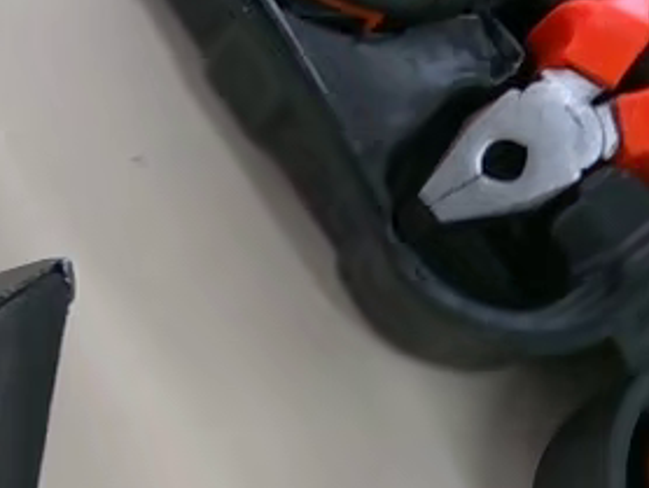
Which one is more distant from the lens: the surface at (643, 117) or the surface at (260, 482)?

The surface at (643, 117).

I'd like the distance from the camera to the surface at (162, 381).

About 160 mm.

What's the z-distance of the surface at (365, 309) from the camera?

About 178 mm.

In this picture, how far from the camera is the surface at (136, 185)?

About 173 mm.

Judge whether the surface at (5, 143) lies more than 100 mm away from the camera. Reply YES or NO.

YES.

The surface at (136, 185) from the surface at (643, 117), distance?

About 103 mm.

If you stretched a string from the surface at (260, 482) straight to the surface at (514, 75), how long would it be?

About 96 mm.

What distance is there between the surface at (5, 143) and the surface at (365, 309)?

About 73 mm.

